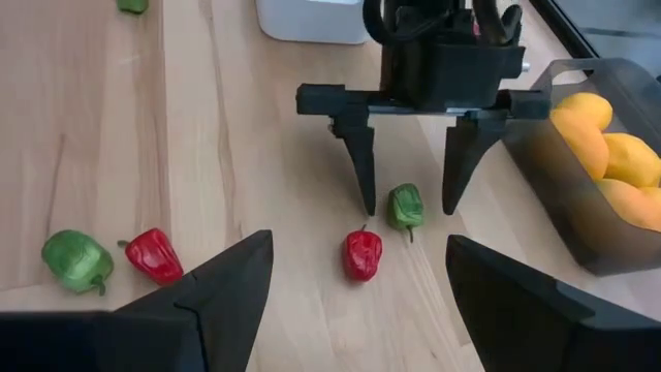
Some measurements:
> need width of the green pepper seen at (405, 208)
roughly 2.8 centimeters
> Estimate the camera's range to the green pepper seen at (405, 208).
roughly 26.1 centimeters
